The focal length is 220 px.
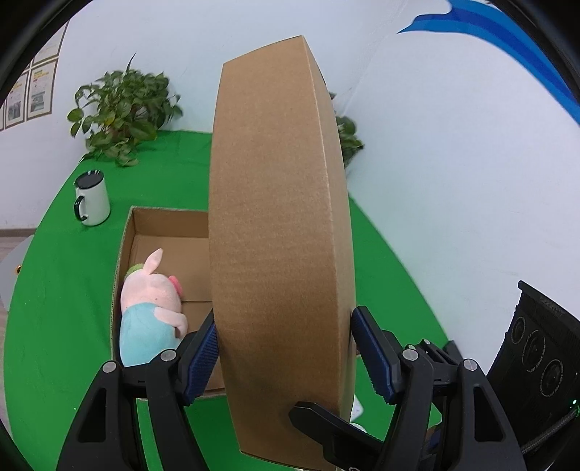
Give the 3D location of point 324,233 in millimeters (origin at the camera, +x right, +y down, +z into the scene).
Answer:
(15, -8, 96)

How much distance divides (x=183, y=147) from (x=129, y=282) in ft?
2.442

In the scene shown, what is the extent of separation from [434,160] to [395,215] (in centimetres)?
31.0

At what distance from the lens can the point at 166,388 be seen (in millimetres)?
57

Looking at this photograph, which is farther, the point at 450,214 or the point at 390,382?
the point at 450,214

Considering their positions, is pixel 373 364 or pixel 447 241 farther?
pixel 447 241

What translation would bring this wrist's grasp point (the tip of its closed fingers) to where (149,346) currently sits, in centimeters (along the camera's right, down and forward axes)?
(-22.0, 11.5, 14.4)

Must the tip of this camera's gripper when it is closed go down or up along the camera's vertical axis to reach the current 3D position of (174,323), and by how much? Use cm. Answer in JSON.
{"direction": "down", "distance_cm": 8.7}

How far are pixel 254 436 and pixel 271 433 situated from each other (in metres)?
0.013

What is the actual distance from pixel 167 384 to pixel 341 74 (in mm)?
1405

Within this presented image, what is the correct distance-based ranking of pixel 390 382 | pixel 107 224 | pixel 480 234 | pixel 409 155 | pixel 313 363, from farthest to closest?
pixel 409 155, pixel 480 234, pixel 107 224, pixel 313 363, pixel 390 382

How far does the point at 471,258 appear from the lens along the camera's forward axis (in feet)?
1.975

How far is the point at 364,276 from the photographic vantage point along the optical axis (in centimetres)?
69.6

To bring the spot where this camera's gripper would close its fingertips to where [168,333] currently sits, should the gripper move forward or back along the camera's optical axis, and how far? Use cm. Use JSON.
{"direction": "forward", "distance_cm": 17.7}

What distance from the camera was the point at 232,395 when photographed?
0.103m

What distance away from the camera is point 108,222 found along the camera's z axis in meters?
0.445

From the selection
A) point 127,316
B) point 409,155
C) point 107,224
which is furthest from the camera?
point 409,155

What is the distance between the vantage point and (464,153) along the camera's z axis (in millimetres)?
578

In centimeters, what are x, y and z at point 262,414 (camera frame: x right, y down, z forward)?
(-1.5, 9.0, 9.9)

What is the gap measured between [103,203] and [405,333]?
3.029ft

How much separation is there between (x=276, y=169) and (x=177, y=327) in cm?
33.8

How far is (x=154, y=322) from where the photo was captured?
0.301 metres

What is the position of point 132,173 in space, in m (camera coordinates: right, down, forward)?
(-0.554, -0.271, 0.606)

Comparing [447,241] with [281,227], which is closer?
[281,227]

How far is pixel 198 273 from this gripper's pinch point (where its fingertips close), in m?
0.406

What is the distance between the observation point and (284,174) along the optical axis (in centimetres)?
10.3

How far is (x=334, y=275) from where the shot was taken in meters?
0.093
